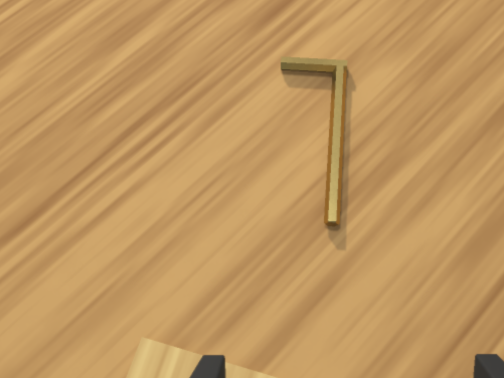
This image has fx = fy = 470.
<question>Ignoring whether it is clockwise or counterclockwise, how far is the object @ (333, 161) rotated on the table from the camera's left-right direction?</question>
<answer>84°</answer>
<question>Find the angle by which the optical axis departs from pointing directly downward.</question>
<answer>25°</answer>
